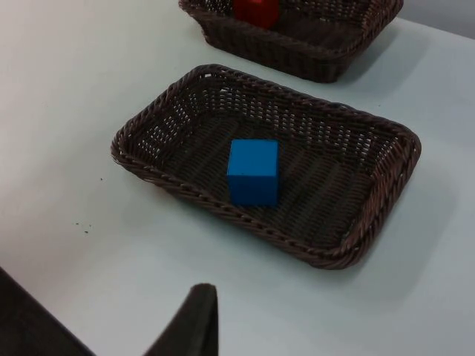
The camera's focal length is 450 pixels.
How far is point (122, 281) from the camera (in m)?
0.447
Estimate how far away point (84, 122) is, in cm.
61.1
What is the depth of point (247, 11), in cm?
67.6
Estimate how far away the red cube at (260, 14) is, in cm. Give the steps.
Real size ≈ 6.8 cm
Endpoints: (234, 14), (278, 14)
Apparent size = 278 − 234 = 44 px
Depth = focal length × real size / apparent size = 450 × 6.8 / 44 = 69.5 cm
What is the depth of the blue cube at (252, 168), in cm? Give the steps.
Real size ≈ 6.9 cm
Endpoints: (252, 139), (252, 205)
Apparent size = 205 − 139 = 66 px
Depth = focal length × real size / apparent size = 450 × 6.9 / 66 = 47.0 cm
